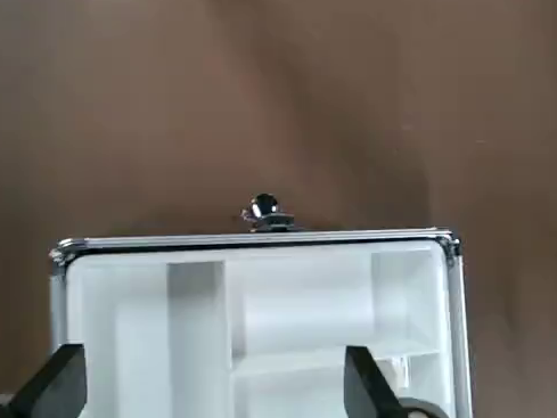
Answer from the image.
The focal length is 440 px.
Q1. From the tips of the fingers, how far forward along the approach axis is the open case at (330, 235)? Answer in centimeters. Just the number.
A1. 12

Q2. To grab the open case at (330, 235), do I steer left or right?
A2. right

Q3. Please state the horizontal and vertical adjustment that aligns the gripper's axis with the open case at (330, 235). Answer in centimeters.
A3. 6 to the right; 2 up

